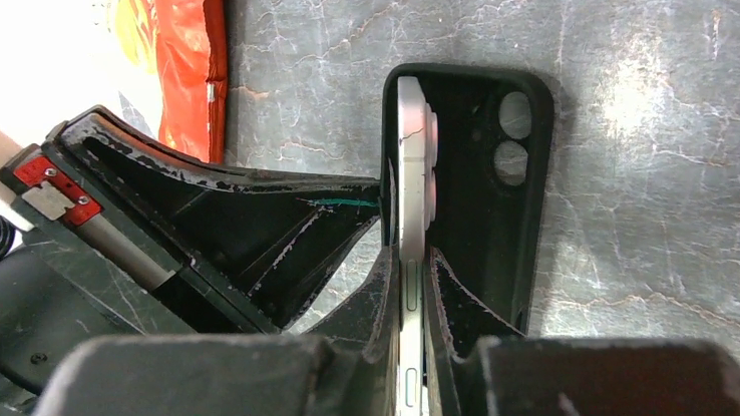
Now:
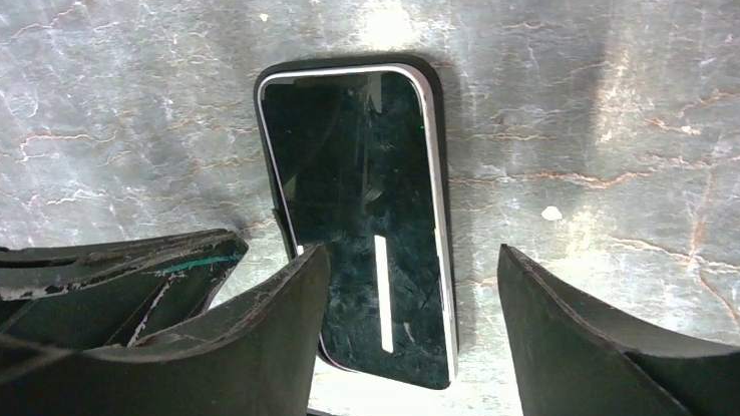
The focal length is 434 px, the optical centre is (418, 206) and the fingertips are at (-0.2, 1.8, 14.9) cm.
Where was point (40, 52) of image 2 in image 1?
[310, 77]
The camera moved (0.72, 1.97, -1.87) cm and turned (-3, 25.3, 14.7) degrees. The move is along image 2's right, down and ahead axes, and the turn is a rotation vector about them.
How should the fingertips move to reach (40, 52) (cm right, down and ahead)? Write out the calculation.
Match in image 1: (310, 77)
Lens distortion: small
Corrected for the turn = (310, 77) rotated by (3, -25.3, -14.7) degrees = (14, 83)
Disparity in y = 83 - 52 = 31 px
Pixels from centre = 83 - 206 = -123 px
Depth = (focal length × move down - pixels from centre × move ahead) / disparity = (434 × 1.97 - (-123) × (-1.87)) / 31 = (854.98 - 230.01) / 31 = 624.97 / 31 = 20.2 cm
Right of the camera ≈ -17.8 cm
Down from the camera ≈ -7.3 cm
From the fingertips = (right, down, depth) - fingertips = (-17.8, -7.3, 20.2) - (-0.2, 1.8, 14.9) = (-17.6, -9.1, 5.3) cm
Is that point where the fingertips would close? no
